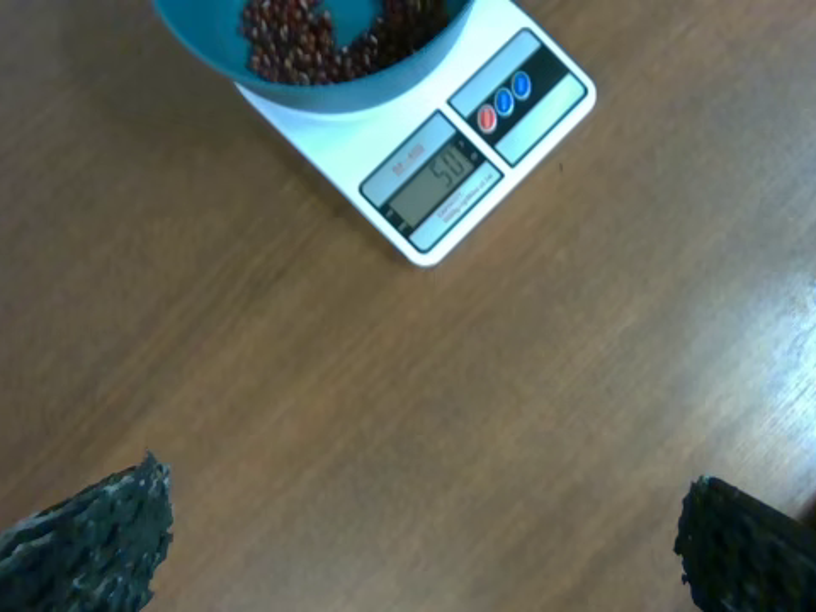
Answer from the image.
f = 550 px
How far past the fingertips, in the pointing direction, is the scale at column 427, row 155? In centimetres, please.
25.8
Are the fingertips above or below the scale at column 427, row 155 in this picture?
below
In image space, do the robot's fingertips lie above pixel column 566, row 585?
yes
